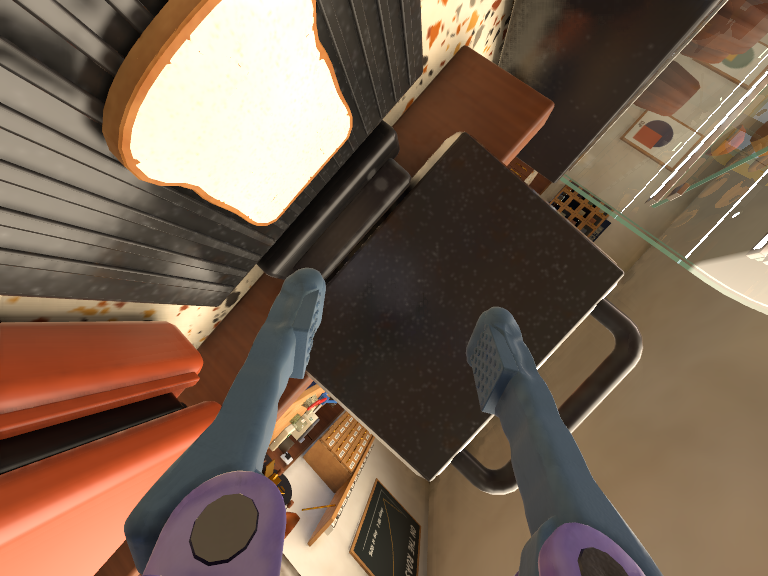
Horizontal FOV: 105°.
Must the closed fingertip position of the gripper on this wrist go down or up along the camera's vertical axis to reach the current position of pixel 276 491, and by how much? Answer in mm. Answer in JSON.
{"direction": "down", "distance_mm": 22}

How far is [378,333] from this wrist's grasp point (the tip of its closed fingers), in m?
0.156

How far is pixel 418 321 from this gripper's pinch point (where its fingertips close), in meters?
0.154

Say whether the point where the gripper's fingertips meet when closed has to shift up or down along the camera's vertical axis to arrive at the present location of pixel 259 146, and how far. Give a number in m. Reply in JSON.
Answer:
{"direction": "up", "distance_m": 0.090}

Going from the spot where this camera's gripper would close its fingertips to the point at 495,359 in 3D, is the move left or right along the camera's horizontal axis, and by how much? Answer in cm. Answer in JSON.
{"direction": "right", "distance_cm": 3.3}

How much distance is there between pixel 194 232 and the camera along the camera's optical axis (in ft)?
0.605

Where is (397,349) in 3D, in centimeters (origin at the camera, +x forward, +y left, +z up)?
(28.7, -1.3, -5.9)

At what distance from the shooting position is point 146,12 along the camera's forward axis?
104mm

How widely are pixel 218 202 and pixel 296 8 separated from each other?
98 mm

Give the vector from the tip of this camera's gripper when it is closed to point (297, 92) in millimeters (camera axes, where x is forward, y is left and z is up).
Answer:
(20, 52, 115)

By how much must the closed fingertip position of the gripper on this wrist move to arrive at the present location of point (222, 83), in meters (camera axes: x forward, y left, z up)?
(-0.010, 0.075, 0.099)

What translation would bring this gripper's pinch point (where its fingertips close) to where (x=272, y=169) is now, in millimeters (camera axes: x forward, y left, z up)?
(44, 74, 85)

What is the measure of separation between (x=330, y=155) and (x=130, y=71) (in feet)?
0.390

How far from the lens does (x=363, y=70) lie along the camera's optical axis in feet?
0.662

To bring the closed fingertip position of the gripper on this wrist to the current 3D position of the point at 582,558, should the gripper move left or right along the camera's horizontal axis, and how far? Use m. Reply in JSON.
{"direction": "right", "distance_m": 0.028}

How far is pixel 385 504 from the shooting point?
2.694 meters

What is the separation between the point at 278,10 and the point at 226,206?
0.315 ft

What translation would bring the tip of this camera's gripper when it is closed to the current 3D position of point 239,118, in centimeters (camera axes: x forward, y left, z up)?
(0.6, 7.6, 9.4)

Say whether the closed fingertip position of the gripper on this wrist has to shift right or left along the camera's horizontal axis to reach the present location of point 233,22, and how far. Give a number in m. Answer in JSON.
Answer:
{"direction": "left", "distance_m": 0.064}

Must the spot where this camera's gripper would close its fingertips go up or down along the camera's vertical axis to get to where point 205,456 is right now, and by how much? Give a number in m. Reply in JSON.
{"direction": "down", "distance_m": 0.019}
